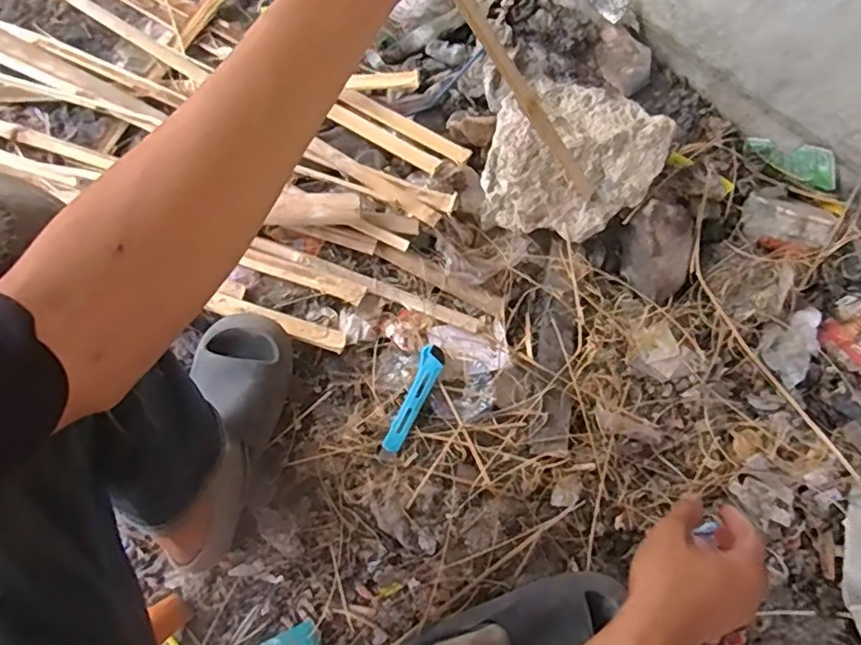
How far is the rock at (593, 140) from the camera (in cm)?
79.9
